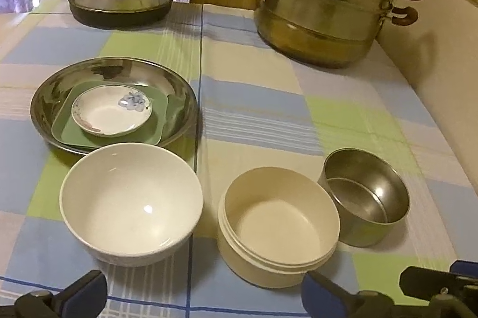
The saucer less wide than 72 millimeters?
no
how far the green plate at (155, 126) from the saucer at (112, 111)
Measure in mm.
The Euclidean distance from the green plate to the saucer measures 67 millimeters.
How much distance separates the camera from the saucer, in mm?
The distance between the lens and the saucer is 446 millimeters.
